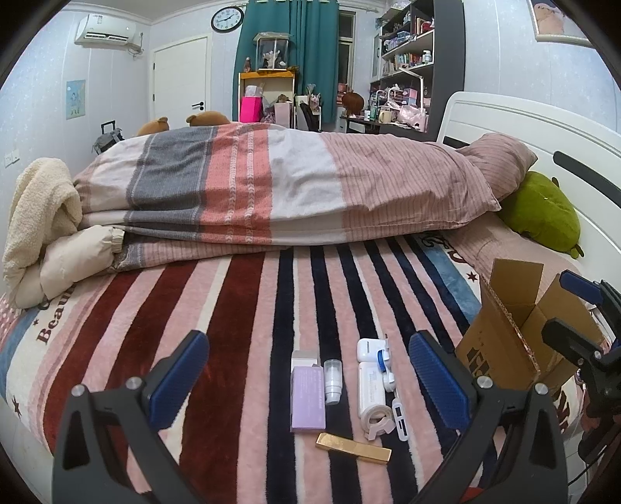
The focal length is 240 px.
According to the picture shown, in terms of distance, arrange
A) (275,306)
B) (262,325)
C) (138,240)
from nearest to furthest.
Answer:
(262,325), (275,306), (138,240)

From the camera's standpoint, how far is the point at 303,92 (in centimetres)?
219.6

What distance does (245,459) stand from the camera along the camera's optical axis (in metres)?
0.19

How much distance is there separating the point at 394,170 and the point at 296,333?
0.45 m

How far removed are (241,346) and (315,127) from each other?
206.7 cm

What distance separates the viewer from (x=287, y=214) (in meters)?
0.49

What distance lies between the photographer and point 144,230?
0.44 meters

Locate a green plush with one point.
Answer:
(539, 212)

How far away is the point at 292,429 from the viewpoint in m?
0.22

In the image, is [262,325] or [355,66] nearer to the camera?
[262,325]

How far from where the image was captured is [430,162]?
1.727ft

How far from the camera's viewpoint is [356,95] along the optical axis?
6.149 ft

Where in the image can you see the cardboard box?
[504,342]

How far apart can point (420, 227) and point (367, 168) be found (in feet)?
0.64

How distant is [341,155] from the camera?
559 mm

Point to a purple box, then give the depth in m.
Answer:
(308, 398), 0.248 m

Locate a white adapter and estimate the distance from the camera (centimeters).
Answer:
[399, 421], 23.6 centimeters

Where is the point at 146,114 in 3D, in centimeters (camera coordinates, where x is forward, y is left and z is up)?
(212.9, 214.3, 195.4)

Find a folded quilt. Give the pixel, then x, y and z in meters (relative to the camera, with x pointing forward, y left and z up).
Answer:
(291,187), at (0.511, 0.040, 0.168)

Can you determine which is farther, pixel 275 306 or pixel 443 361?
pixel 275 306

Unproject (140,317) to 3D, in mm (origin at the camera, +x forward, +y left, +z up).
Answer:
(336, 299, -98)

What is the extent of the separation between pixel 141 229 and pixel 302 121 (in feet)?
5.54

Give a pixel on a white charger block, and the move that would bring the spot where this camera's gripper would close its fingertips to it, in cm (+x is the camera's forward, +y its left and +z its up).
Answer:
(372,389), offset (14.1, -8.2, -13.0)
